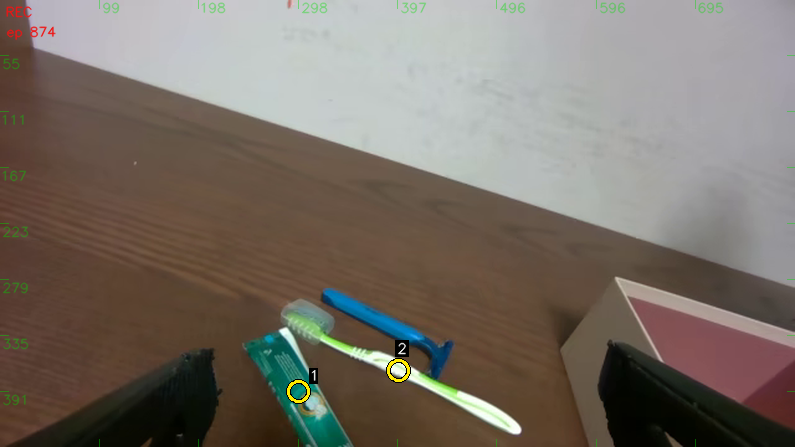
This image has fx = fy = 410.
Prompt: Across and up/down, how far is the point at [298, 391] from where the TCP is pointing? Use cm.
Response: 6.1 cm to the left; 12.8 cm down

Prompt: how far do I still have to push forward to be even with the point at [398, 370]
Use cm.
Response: 14.5 cm

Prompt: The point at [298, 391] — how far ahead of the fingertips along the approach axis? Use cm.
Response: 10.5 cm

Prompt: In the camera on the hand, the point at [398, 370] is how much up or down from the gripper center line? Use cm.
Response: 15.1 cm down

